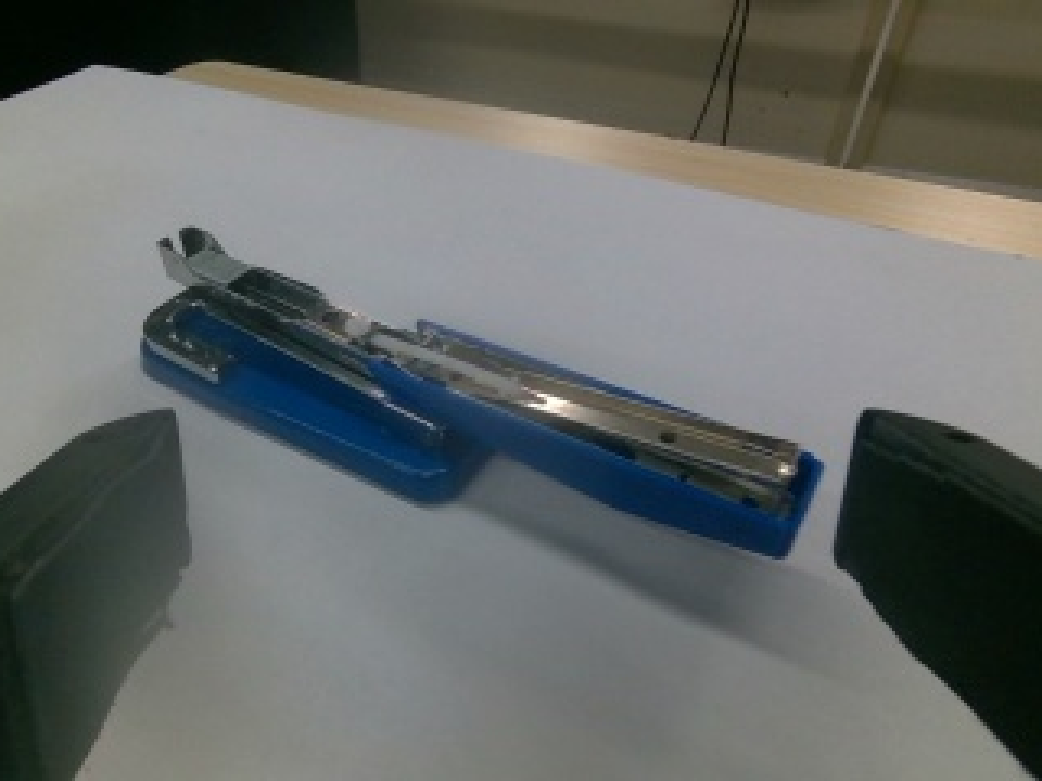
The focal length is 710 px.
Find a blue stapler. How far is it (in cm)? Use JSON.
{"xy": [402, 401], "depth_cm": 20.0}
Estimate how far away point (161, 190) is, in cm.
36.3
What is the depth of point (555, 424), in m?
0.174
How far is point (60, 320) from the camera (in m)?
0.279
